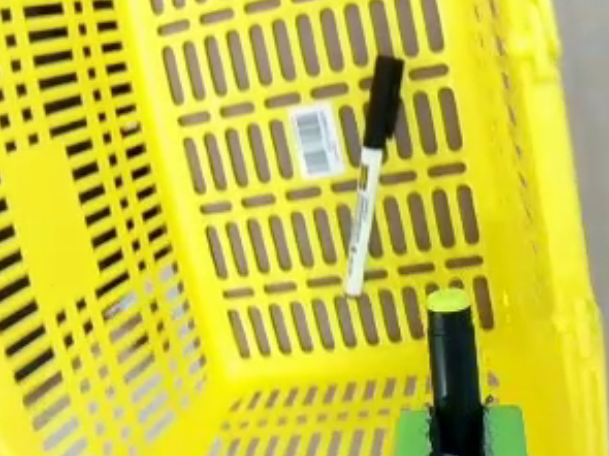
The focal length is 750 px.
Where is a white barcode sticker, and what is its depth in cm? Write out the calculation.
Pixel: (314, 122)
Edges: (312, 105), (324, 178)
Span in the image = √((324 − 312)² + (178 − 105)²) = 74 px
Physical span ≈ 4.1 cm
Depth = focal length × physical span ÷ span in the image = 750 × 4.1 ÷ 74 = 41.6 cm
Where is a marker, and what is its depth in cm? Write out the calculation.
Pixel: (382, 106)
Edges: (351, 296), (391, 56)
Span in the image = √((391 − 351)² + (296 − 56)²) = 243 px
Physical span ≈ 13.7 cm
Depth = focal length × physical span ÷ span in the image = 750 × 13.7 ÷ 243 = 42.3 cm
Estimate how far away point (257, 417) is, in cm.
41.9
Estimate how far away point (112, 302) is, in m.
0.36
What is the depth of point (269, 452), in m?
0.39
